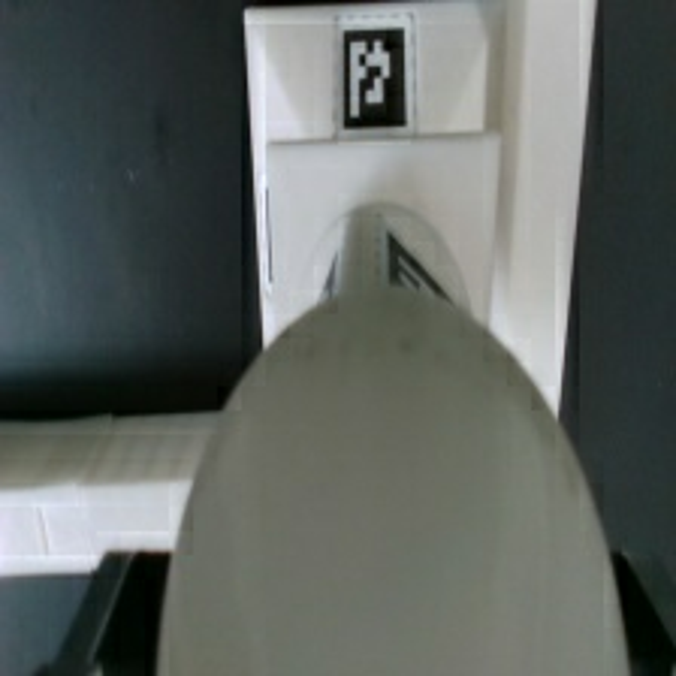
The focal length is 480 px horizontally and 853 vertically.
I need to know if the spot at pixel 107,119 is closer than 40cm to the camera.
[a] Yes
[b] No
a
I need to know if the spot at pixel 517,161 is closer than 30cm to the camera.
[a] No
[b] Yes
b
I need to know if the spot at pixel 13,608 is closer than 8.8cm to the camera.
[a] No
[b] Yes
a
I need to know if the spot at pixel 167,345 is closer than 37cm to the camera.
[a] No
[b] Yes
b
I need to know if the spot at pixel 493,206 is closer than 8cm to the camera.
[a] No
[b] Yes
a
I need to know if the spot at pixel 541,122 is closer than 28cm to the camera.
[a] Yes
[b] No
a
